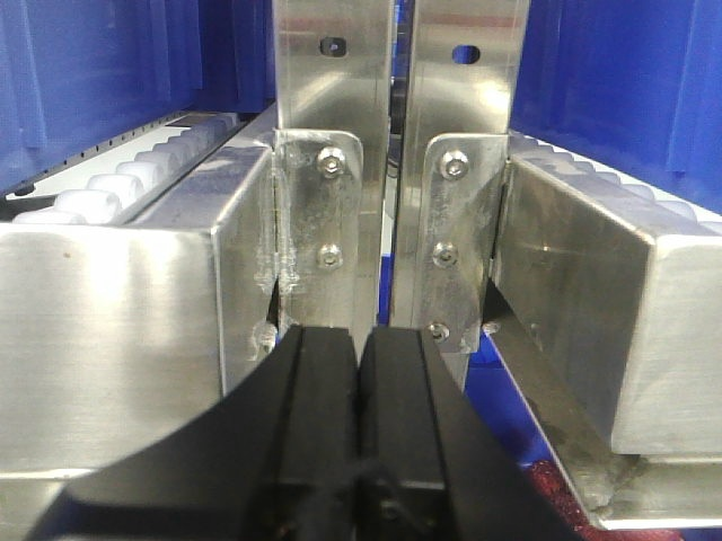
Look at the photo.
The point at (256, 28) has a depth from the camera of 533 millimeters.
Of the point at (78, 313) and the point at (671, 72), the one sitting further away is the point at (671, 72).
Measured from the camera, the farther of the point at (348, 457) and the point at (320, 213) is the point at (320, 213).
